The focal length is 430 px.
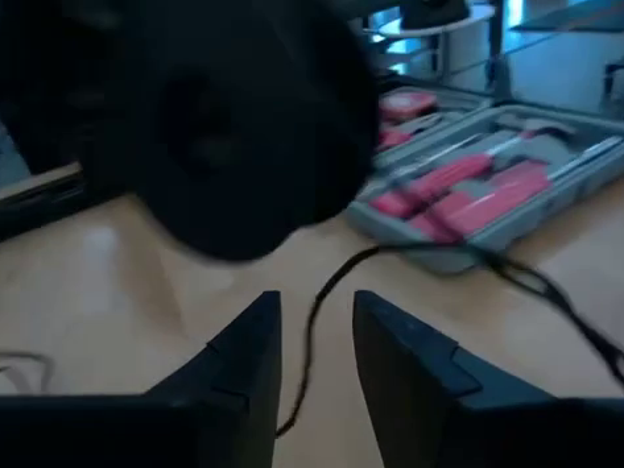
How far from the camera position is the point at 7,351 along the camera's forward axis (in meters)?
0.272

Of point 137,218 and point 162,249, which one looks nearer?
point 162,249

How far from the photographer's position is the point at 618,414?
0.121 feet

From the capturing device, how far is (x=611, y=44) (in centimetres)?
293.2

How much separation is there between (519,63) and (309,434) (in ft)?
10.983

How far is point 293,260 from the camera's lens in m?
0.305

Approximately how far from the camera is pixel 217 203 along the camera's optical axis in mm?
97

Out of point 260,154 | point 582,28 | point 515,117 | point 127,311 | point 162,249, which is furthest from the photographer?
point 582,28

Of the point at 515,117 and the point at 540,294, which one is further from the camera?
the point at 515,117

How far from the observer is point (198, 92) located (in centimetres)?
8.7

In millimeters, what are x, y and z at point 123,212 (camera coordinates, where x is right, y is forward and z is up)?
(-190, 418, 21)

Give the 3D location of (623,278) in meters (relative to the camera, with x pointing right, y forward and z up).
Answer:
(0.165, 0.240, -0.024)

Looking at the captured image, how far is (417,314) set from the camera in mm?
242

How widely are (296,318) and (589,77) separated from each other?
2940mm

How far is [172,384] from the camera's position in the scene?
60mm

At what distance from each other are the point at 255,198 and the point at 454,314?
0.179 m

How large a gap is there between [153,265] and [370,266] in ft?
0.552

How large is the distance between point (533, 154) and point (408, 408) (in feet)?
1.010

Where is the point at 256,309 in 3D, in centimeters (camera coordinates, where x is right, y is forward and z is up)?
(-1.2, 9.2, -1.6)

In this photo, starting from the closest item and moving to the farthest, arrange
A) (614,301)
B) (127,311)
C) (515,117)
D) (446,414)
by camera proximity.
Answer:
(446,414), (614,301), (127,311), (515,117)

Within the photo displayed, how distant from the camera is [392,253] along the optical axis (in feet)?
0.953

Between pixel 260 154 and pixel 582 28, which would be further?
pixel 582 28

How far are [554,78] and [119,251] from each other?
9.645 feet
